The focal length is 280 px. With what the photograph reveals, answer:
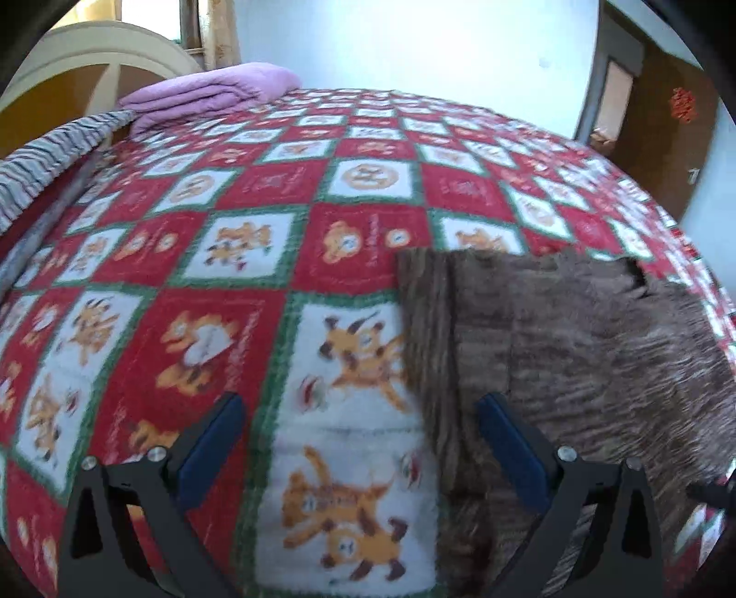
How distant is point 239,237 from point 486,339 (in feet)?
0.608

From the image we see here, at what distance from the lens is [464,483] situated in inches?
3.65

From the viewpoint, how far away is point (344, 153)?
0.294 m

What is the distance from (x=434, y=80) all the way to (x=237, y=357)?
6.540 ft

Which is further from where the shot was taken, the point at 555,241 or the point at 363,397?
the point at 555,241

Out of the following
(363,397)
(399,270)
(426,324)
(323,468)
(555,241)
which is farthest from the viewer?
(555,241)

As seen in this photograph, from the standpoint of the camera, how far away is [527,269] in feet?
0.608

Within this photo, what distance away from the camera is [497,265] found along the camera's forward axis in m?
0.179

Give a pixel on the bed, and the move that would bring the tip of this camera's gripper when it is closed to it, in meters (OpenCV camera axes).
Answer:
(258, 193), offset (-0.095, -0.148, 0.106)

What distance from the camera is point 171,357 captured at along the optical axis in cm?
13.0

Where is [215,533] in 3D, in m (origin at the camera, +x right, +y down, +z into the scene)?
(-0.059, 0.090, 0.077)

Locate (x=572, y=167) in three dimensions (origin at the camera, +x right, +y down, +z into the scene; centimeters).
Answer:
(48.0, -32.9, 43.4)

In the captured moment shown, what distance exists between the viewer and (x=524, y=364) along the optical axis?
0.408 feet

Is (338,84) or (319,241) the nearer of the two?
(319,241)

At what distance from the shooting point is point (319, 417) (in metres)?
0.117

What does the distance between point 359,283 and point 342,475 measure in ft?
0.361

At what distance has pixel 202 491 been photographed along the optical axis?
6.4cm

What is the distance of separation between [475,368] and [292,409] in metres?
0.088
